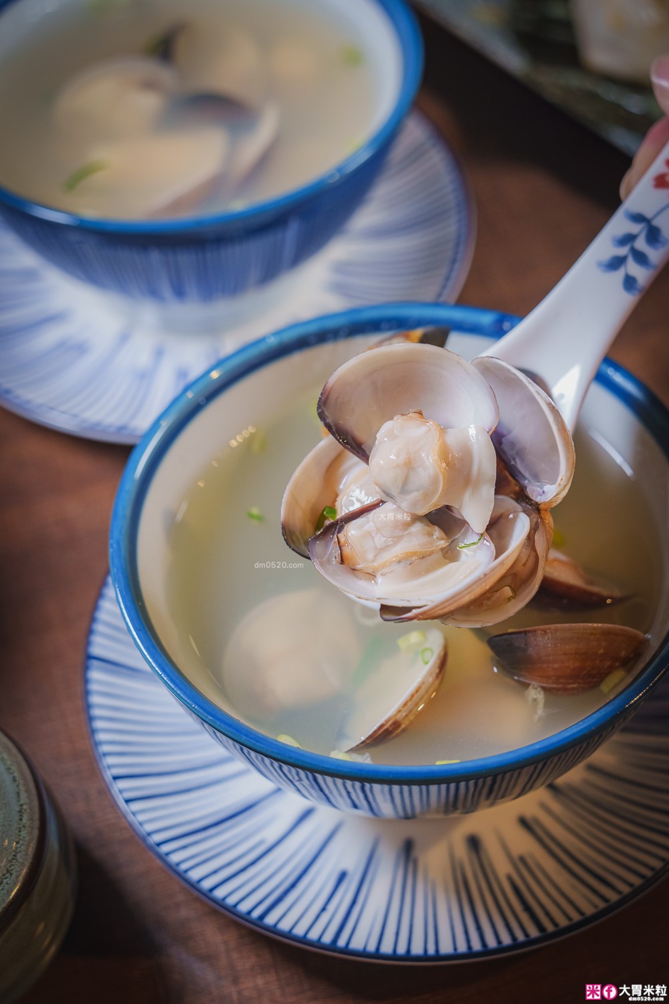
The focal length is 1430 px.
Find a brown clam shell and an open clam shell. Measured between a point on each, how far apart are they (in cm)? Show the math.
Brown clam shell: pixel (566, 654), depth ~ 30.7 cm
Open clam shell: pixel (405, 582), depth ~ 30.7 cm
Offset across the image ~ 3.8 cm
Depth offset = 30.7 - 30.7 = 0.0 cm
Distance = sqrt(offset across the image**2 + depth offset**2) = sqrt(3.8**2 + 0.0**2) = 3.8 cm
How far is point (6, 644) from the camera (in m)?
0.389
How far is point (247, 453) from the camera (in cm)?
36.4
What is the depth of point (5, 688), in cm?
38.0
